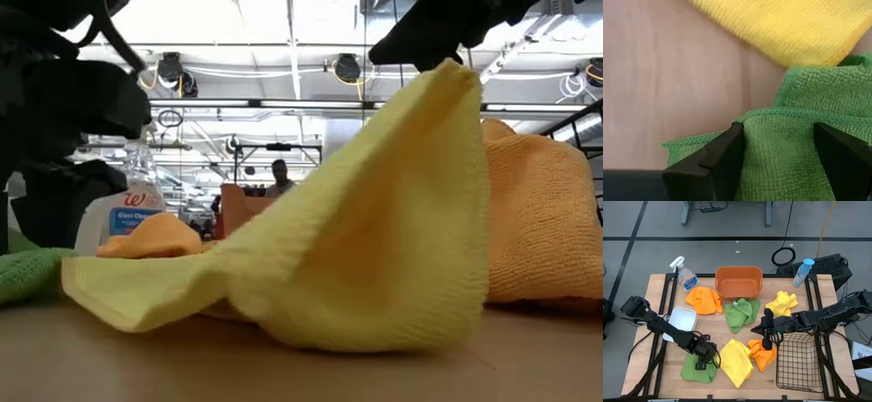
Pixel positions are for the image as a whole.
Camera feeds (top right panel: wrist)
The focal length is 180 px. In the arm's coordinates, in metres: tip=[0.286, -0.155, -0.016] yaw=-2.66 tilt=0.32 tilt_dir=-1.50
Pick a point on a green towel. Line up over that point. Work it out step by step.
Green towel: pixel (844, 106)
Going straight down, the gripper lands at: (778, 134)
Gap right in the image ≈ 0.036 m
Gap up in the image ≈ 0.017 m
Image right, in the arm's axes = (cos(yaw), sin(yaw)) = (cos(-2.66), sin(-2.66)) = (-0.886, -0.463)
Image up, in the arm's axes = (-sin(yaw), cos(yaw)) = (0.463, -0.886)
Move = gap right × image right + gap up × image up = 0.036 × (-0.886, -0.463) + 0.017 × (0.463, -0.886) = (-0.024, -0.032) m
Goal = tip + move = (0.286, -0.155) + (-0.024, -0.032) = (0.262, -0.187) m
Length of the move = √((-0.024)² + (-0.032)²) = 0.040 m
Lined up before moving (within 0.02 m)? 0.040 ≥ 0.02, so no
